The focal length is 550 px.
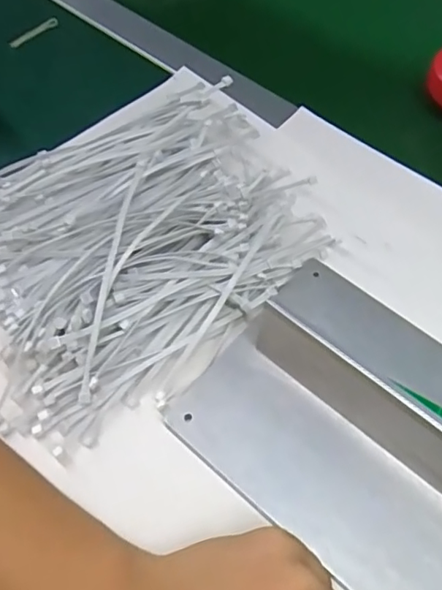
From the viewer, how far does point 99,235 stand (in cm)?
33.8

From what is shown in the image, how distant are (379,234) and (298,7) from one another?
0.753 m

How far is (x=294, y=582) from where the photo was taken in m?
0.234

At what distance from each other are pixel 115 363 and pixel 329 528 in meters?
0.144

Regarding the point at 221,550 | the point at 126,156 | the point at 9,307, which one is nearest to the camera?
the point at 221,550

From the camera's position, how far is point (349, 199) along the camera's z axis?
0.392 meters

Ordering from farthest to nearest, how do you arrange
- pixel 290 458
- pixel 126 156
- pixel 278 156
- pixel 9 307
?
pixel 278 156 → pixel 126 156 → pixel 9 307 → pixel 290 458

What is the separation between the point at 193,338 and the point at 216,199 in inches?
3.71

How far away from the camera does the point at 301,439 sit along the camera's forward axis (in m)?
0.294

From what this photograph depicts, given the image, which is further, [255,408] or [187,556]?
[255,408]

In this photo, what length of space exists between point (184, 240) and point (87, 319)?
2.97 inches

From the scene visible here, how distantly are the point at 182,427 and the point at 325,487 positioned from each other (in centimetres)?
8.1

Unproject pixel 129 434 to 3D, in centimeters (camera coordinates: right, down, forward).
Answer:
(-5.0, 7.5, 31.0)

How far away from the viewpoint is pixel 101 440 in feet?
1.019

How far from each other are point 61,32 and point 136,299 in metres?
0.315

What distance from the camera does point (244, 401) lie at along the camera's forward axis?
1.008 feet

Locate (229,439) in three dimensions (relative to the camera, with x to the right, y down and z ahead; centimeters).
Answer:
(0.5, 7.6, 29.7)

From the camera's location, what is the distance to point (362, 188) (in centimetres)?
39.4

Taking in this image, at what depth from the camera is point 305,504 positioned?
28.0cm

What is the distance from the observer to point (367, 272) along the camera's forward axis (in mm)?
370

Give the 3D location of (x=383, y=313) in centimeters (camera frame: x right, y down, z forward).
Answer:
(10.2, 1.1, 34.0)

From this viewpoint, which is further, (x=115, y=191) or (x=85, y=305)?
(x=115, y=191)

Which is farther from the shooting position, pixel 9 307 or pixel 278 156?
pixel 278 156
